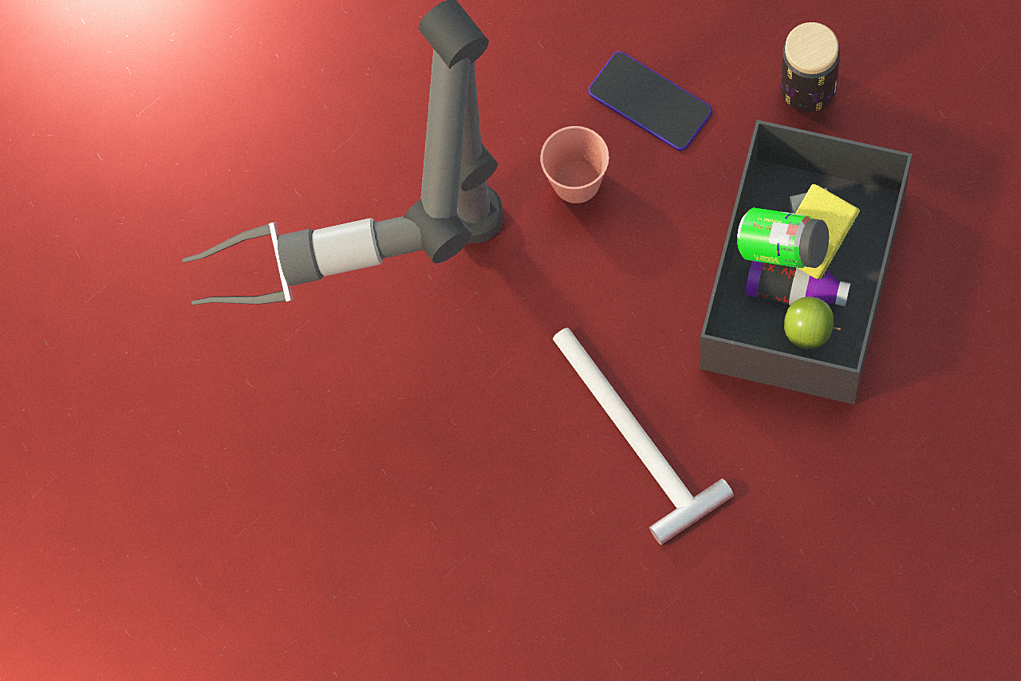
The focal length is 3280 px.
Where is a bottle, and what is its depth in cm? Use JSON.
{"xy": [793, 285], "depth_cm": 412.6}
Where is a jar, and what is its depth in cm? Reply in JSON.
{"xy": [782, 238], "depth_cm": 403.8}
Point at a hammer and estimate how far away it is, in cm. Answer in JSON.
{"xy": [644, 447], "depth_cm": 409.6}
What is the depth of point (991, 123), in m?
4.249
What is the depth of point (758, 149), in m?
4.214
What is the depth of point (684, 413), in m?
4.136
